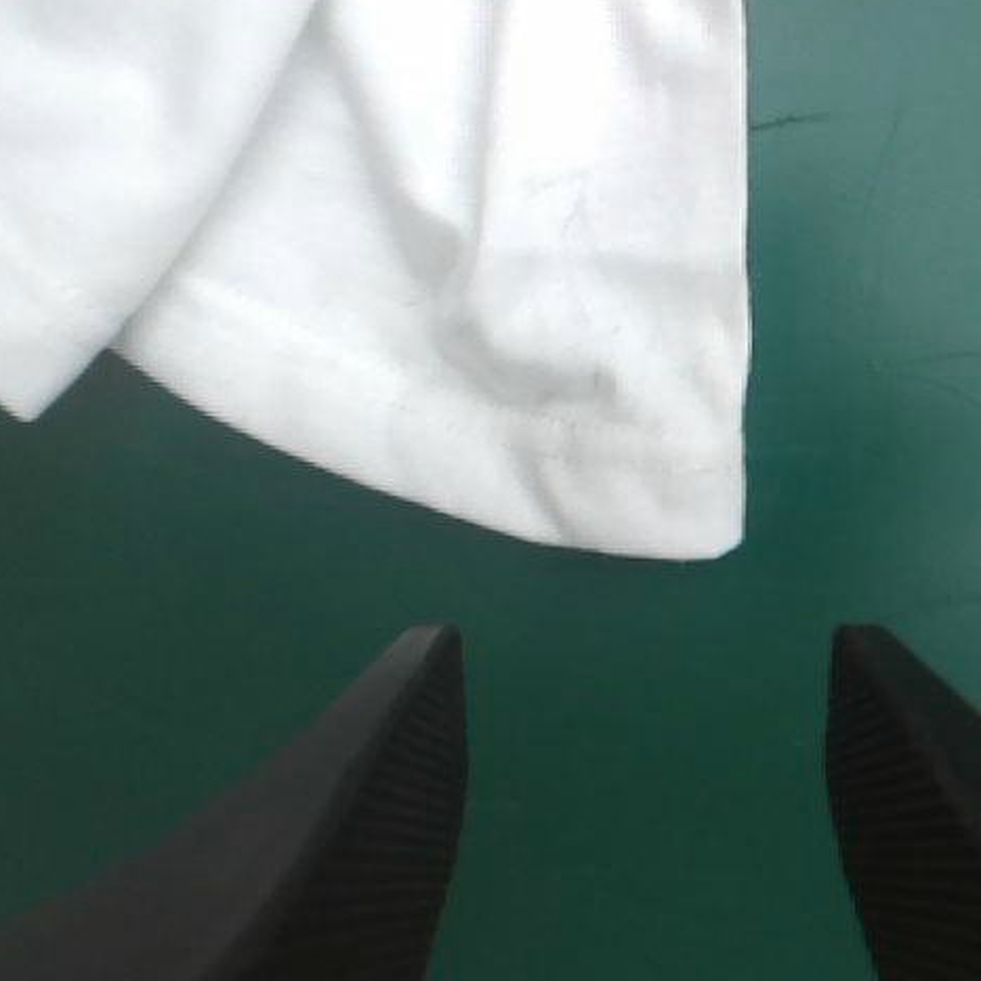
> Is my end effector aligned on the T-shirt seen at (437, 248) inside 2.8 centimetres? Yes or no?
No.
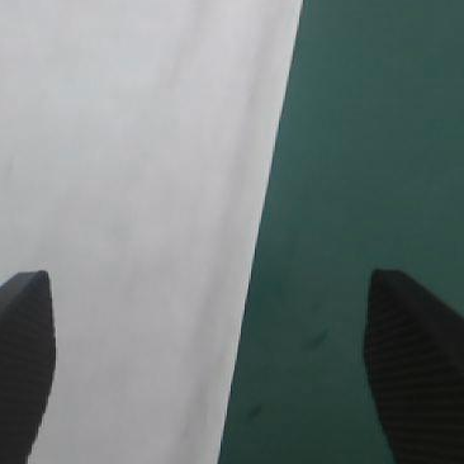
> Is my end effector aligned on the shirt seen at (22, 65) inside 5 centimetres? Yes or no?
No.
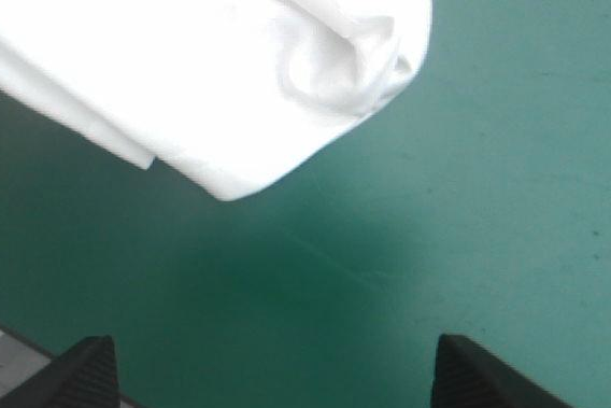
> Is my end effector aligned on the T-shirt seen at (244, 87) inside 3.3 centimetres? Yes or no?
No.
